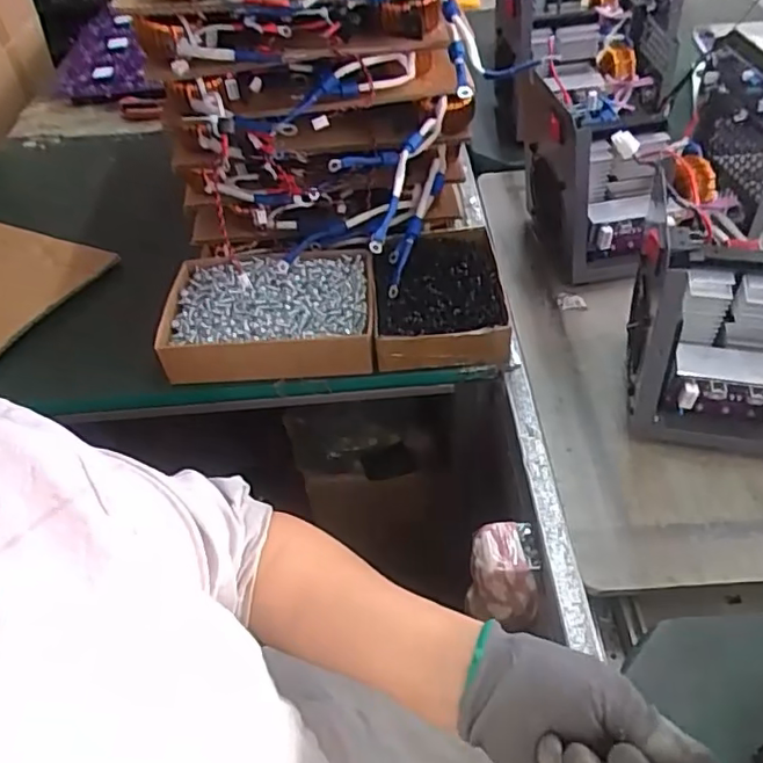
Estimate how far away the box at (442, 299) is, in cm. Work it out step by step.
Opposite edges: (441, 230), (441, 368)
True span ≈ 14.4 cm
Span in pixels = 368 - 230 = 138 px
Focal length ≈ 650 px
Distance from the camera = focal length × true span / span in pixels = 650 × 14.4 / 138 = 67.8 cm
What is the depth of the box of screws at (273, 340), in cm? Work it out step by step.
Opposite edges: (158, 325), (372, 313)
True span ≈ 22.3 cm
Span in pixels = √((372 - 158)² + (325 - 313)²) = 214 px
Distance from the camera = focal length × true span / span in pixels = 650 × 22.3 / 214 = 67.7 cm
